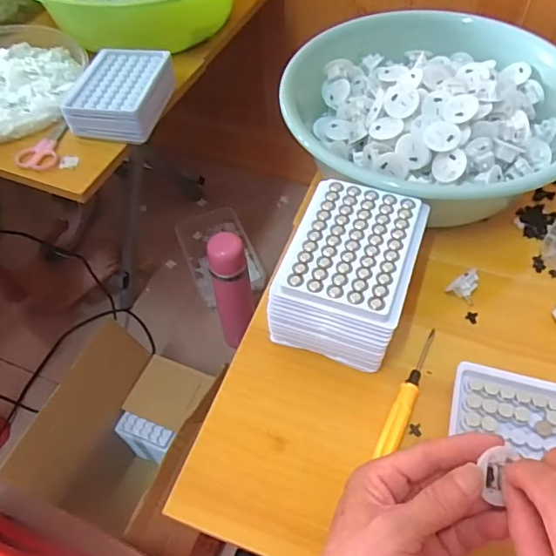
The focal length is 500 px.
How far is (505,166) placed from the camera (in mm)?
470

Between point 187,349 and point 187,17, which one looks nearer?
point 187,17

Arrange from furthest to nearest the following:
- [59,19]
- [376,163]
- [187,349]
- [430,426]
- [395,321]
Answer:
[187,349]
[59,19]
[376,163]
[430,426]
[395,321]

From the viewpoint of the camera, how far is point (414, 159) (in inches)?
18.02

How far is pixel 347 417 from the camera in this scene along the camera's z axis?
0.403 metres

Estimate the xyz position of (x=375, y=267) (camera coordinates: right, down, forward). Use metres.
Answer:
(0.073, -0.008, 0.378)

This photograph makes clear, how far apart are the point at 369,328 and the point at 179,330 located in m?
0.708

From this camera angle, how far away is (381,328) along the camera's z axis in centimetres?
36.1

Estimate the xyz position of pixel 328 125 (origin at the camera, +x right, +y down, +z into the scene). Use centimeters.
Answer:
(5.3, -15.8, 52.1)

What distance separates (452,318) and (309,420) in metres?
0.159

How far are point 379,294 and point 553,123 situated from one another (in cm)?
29.3

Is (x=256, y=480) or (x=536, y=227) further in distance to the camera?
(x=536, y=227)

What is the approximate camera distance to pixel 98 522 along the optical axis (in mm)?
737

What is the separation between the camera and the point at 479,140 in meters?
0.467

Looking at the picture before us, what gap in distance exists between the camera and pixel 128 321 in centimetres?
98.8

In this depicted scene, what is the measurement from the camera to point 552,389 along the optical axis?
1.263ft

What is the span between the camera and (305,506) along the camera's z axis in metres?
0.365

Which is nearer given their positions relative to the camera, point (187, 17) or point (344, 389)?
point (344, 389)

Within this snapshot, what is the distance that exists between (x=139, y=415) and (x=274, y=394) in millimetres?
441

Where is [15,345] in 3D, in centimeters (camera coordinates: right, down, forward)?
(-56.0, 14.4, 107.0)

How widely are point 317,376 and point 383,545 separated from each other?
17.0cm

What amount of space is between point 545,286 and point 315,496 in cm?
28.5

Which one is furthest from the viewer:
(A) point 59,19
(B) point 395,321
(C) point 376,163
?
(A) point 59,19
